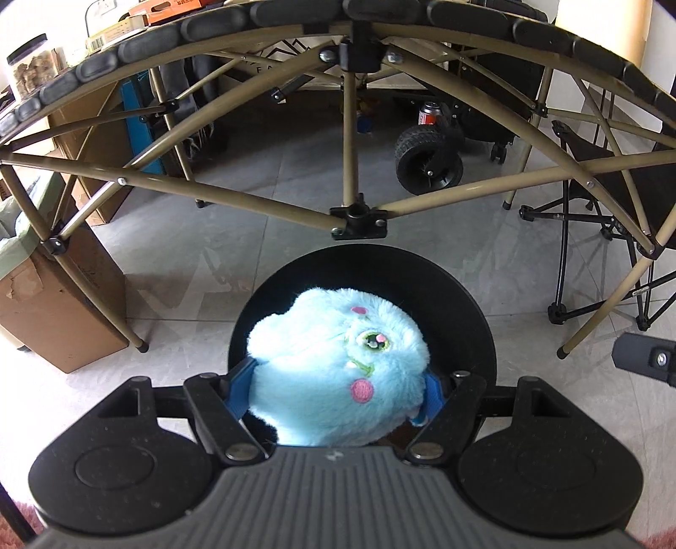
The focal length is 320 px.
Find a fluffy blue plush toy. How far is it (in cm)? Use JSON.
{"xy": [343, 361], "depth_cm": 11.7}
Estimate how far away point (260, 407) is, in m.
0.11
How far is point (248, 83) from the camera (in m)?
0.17
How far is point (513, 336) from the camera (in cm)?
52.7
